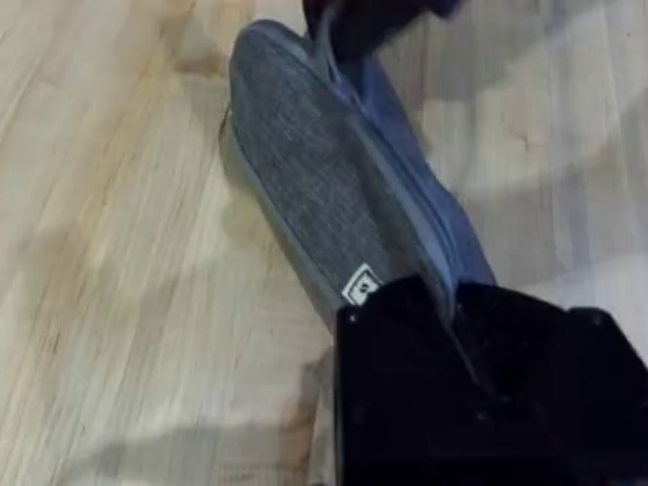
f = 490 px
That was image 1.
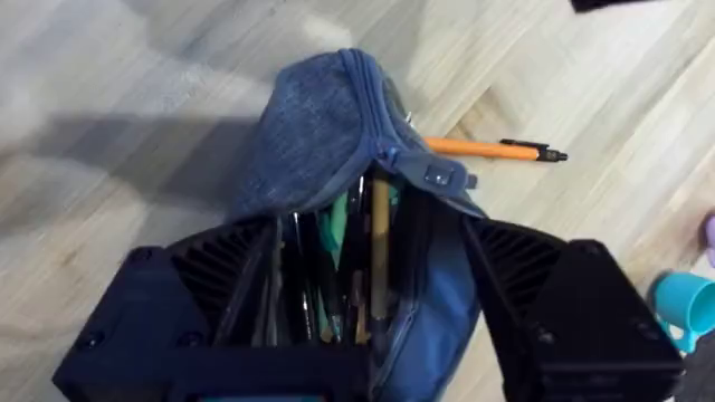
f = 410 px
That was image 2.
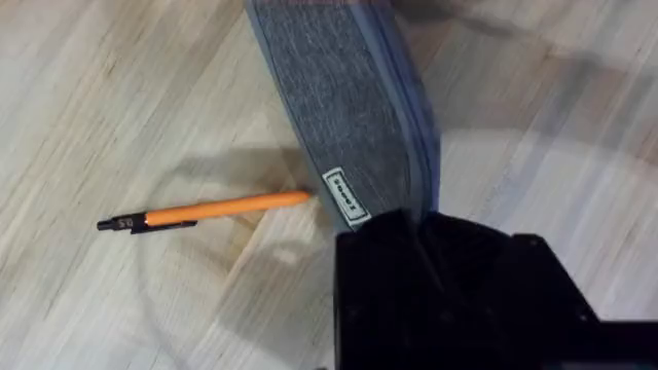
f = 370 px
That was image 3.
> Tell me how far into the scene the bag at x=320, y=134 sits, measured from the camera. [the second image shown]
212 millimeters
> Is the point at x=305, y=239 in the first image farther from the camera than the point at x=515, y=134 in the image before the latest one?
no
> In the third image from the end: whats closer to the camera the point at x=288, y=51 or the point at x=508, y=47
the point at x=288, y=51
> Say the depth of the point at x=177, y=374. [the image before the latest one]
96 millimeters
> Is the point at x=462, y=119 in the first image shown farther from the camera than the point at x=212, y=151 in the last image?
yes
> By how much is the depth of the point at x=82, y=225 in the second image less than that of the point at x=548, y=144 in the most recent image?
61 millimeters
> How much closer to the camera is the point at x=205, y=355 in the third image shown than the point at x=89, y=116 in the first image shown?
67 millimeters
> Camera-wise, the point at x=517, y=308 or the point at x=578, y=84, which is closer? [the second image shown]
the point at x=517, y=308
